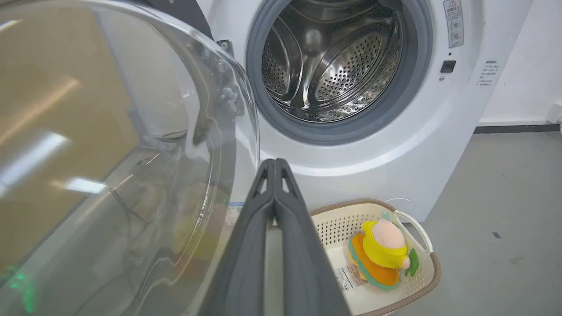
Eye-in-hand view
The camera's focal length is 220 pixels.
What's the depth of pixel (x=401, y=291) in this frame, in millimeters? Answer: around 467 millimeters
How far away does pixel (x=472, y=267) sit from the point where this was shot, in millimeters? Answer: around 539 millimeters
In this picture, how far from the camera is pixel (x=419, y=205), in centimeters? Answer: around 58.1 centimeters
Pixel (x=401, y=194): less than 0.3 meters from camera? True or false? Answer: false
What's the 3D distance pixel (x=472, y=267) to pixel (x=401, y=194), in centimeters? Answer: around 27.4 centimeters
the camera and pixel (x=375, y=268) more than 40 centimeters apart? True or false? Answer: true
